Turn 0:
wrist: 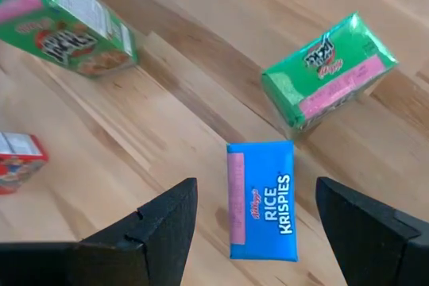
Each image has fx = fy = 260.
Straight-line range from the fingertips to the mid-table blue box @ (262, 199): 1.7 inches.
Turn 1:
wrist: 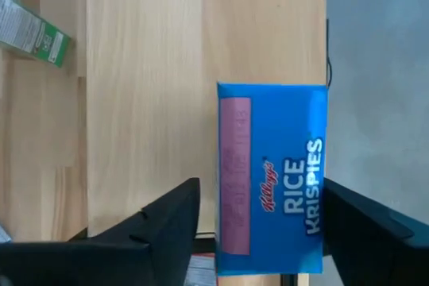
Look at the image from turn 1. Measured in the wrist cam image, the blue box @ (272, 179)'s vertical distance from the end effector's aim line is 0.6 inches up.
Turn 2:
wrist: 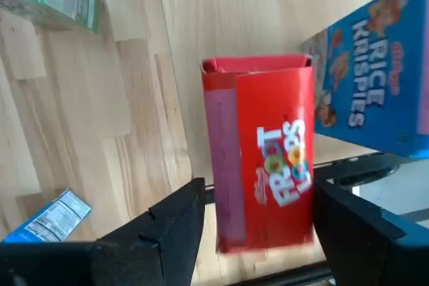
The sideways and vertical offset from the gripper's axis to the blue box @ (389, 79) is 2.4 inches to the right and 1.7 inches up.
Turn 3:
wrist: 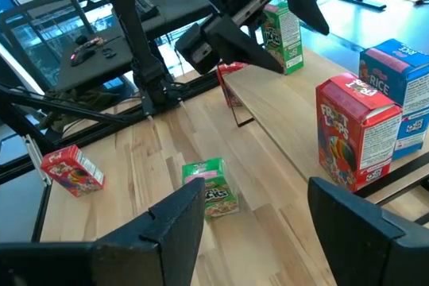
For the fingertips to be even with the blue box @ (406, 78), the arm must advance 5.8 inches.
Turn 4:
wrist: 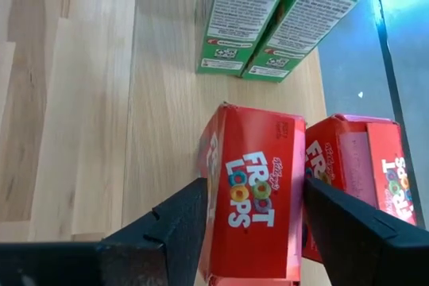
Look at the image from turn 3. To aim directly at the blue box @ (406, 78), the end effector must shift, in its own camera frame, up.
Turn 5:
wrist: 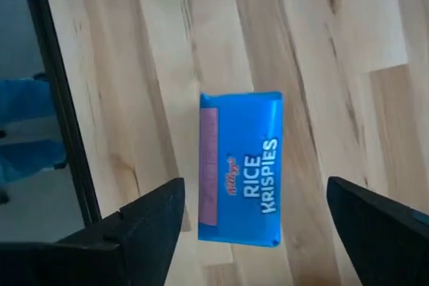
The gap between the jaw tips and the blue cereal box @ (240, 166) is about 0.5 inches.
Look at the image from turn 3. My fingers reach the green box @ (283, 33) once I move 2.9 inches to the right, 3.1 inches up and 15.7 inches forward.
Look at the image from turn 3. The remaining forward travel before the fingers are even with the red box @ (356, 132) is 4.7 inches.
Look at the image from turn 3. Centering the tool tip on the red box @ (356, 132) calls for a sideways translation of 3.8 inches to the right.
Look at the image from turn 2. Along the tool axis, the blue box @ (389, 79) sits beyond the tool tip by 0.9 inches.
